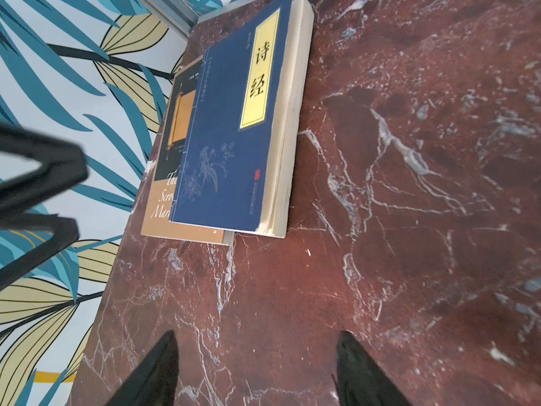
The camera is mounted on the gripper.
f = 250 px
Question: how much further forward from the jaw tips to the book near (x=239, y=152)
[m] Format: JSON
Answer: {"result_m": 0.140}

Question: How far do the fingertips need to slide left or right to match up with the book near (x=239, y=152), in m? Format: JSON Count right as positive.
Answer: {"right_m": -0.014}

